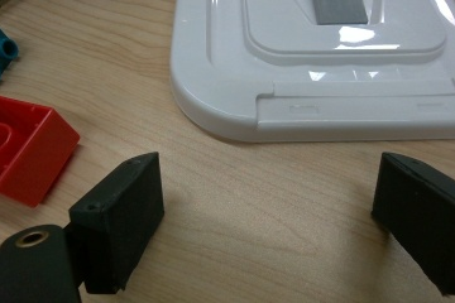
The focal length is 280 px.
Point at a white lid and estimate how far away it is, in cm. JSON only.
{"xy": [357, 70], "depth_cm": 12.8}
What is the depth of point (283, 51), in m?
0.128
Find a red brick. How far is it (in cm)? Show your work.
Pixel: (17, 144)
Edges: (9, 197), (32, 104)
Size in the image = sqrt((32 - 9)^2 + (197 - 104)^2) = 96 px
Physical size: about 3.2 cm
Depth = focal length * physical size / size in the image = 280 * 3.2 / 96 = 9.3 cm
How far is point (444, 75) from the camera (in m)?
0.126
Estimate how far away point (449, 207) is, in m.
0.062
